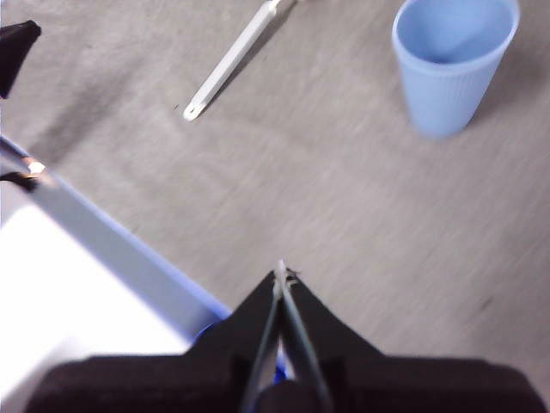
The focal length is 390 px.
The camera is 347mm above the table.
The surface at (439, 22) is 96mm above the table.
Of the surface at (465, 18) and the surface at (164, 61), the surface at (164, 61) is lower.
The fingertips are 218mm off the table.
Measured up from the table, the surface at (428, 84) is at 91mm.
